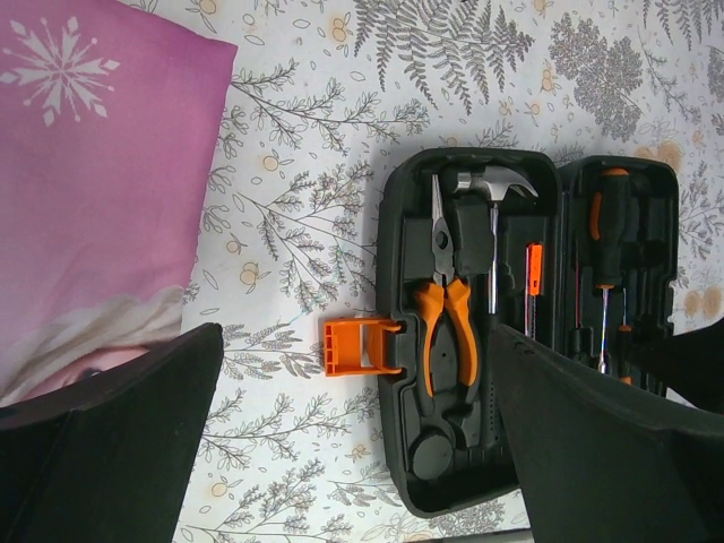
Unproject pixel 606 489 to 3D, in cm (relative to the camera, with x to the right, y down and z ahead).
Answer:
(4.4, 3.8, 7.9)

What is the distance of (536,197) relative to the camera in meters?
0.325

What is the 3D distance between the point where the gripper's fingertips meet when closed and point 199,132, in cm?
13.3

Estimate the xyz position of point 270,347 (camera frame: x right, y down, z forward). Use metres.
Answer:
(-0.059, 0.044, 0.276)

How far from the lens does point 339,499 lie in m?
0.308

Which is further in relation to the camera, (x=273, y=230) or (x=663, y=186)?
(x=663, y=186)

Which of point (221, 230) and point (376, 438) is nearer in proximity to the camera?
point (221, 230)

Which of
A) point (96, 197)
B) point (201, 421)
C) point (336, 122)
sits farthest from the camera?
point (336, 122)

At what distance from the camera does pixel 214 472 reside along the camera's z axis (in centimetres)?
26.8

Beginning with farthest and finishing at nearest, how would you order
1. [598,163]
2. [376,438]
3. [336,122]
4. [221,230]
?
[598,163] > [376,438] > [336,122] > [221,230]

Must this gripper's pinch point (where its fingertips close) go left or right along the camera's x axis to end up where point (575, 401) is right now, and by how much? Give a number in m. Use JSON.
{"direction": "right", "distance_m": 0.047}

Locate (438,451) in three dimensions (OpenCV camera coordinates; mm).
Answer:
(53, 125, 315)

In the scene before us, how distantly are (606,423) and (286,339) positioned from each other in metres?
0.222

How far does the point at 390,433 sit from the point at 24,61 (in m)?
0.271

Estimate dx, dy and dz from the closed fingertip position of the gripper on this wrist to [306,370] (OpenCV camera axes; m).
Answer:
(-0.034, 0.042, 0.138)

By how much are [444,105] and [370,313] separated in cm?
15.7

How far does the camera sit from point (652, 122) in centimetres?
41.7

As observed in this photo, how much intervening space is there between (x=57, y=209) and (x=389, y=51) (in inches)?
8.59

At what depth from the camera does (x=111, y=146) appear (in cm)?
19.2

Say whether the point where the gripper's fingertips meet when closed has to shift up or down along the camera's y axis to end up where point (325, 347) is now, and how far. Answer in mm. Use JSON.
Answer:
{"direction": "down", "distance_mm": 27}

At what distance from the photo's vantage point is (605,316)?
0.376 meters

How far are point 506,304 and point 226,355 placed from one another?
20.3 centimetres

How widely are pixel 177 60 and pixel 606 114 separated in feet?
1.177

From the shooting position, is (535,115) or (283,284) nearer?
(283,284)

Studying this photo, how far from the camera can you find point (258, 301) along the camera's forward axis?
270 mm

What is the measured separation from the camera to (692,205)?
1.510 ft

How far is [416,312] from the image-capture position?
28.1 centimetres
